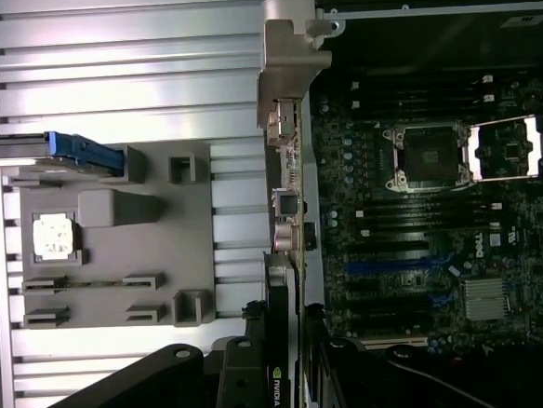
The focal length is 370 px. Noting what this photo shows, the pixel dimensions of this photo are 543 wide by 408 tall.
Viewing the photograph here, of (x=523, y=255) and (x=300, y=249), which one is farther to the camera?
(x=523, y=255)

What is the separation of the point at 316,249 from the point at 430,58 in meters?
0.248

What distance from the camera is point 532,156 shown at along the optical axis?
364 mm

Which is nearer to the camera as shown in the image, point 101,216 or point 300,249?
point 300,249

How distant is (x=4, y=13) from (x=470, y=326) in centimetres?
64.9

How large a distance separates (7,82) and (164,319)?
33.4 centimetres

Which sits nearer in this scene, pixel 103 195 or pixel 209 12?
pixel 103 195

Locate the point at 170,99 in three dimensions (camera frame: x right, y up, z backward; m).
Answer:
(-0.117, 0.122, -0.424)

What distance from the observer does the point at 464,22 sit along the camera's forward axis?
0.283 m

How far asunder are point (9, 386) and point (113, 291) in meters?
0.172

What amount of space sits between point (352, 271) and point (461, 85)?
0.238 meters

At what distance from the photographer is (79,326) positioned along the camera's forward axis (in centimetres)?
41.3

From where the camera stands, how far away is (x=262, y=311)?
144mm

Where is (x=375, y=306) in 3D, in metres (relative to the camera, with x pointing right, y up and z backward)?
(0.115, -0.114, -0.406)

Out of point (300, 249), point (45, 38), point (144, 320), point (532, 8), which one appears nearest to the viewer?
point (300, 249)

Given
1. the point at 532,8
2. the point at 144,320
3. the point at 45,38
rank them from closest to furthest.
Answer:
the point at 532,8, the point at 144,320, the point at 45,38

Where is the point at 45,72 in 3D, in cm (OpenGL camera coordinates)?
(-26.7, 15.5, -42.3)

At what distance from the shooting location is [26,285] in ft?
1.268

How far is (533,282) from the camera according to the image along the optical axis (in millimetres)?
411

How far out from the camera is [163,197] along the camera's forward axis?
41.9 centimetres

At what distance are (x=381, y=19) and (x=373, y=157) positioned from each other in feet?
0.547

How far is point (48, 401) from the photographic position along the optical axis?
16.51 inches

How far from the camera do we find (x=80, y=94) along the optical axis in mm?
423
